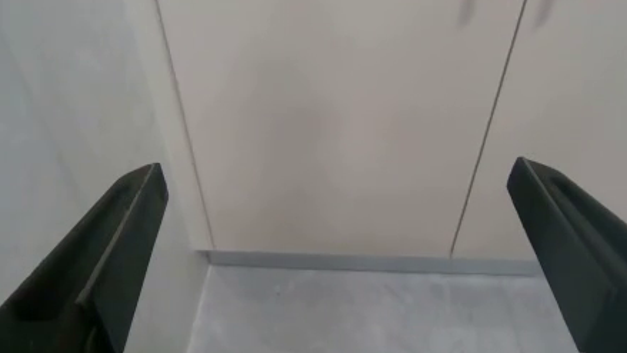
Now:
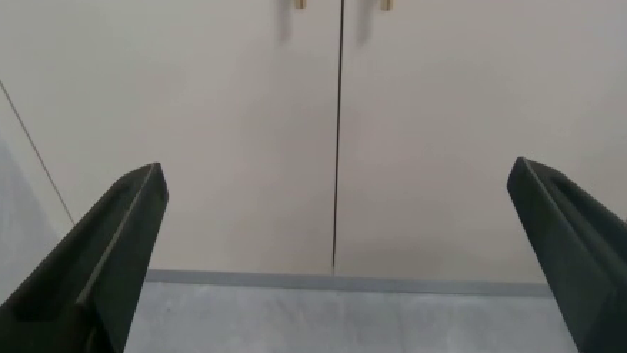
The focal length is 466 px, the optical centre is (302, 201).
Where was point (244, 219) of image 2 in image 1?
[377, 200]
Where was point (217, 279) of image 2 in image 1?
[321, 264]
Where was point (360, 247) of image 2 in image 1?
[483, 229]
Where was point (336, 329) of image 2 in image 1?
[445, 311]
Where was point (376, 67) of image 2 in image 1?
[546, 48]
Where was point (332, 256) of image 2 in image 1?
[452, 238]
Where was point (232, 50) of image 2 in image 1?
[411, 30]
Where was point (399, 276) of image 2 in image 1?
[513, 258]
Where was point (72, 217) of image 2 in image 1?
[203, 199]
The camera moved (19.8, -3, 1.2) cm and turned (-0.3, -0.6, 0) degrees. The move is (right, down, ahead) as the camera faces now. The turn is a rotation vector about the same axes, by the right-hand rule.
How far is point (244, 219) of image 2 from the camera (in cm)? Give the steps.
Same point in image 1: (377, 200)
Lens distortion: small
Without the rotation = (377, 200) rotated by (0.3, 0.6, 0) degrees = (382, 198)
Parallax in x = 382 − 244 = 138 px
Pixels from centre = 382 − 302 = 80 px
Depth = (focal length × move right − pixels from centre × move ahead) / parallax = (466 × 19.8 − 80 × 1.2) / 138 = (9226.8 − 96) / 138 = 9130.8 / 138 = 66.2 cm
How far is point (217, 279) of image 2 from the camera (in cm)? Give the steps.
Same point in image 1: (321, 264)
Lens distortion: small
Without the rotation = (321, 264) rotated by (0.3, 0.6, 0) degrees = (326, 262)
Parallax in x = 326 − 217 = 109 px
Pixels from centre = 326 − 302 = 24 px
Depth = (focal length × move right − pixels from centre × move ahead) / parallax = (466 × 19.8 − 24 × 1.2) / 109 = (9226.8 − 28.8) / 109 = 9198 / 109 = 84.4 cm
